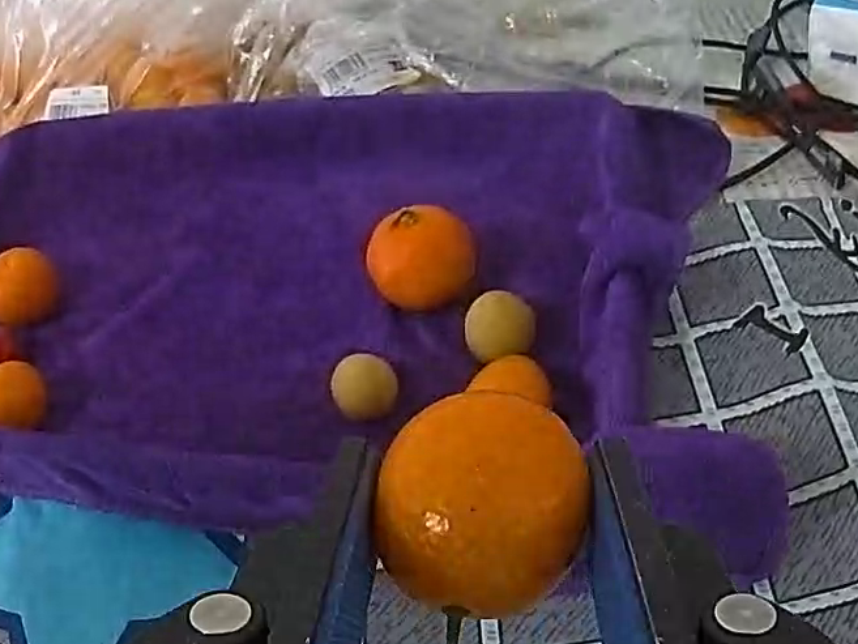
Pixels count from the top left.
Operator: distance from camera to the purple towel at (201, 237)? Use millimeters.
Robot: 368 millimeters
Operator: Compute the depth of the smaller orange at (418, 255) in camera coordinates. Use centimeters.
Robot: 30.4 centimeters
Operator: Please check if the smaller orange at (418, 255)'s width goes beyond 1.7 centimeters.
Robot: yes
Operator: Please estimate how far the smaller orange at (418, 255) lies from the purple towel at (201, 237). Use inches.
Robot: 5.0 inches
